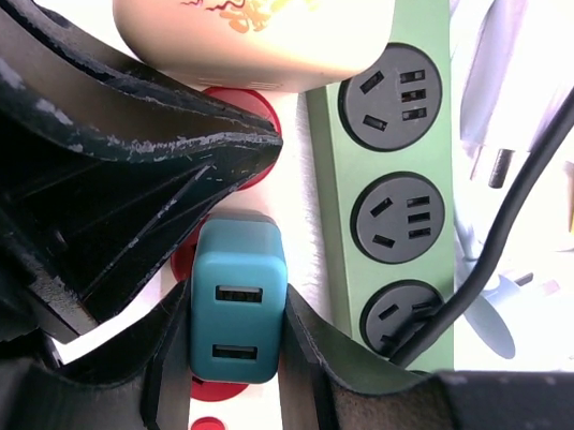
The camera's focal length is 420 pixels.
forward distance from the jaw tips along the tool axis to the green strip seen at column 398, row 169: 41 millimetres
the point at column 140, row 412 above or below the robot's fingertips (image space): below
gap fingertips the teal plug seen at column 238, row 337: 34 millimetres
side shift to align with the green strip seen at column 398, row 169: 61 millimetres right
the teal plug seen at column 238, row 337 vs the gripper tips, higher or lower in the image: lower
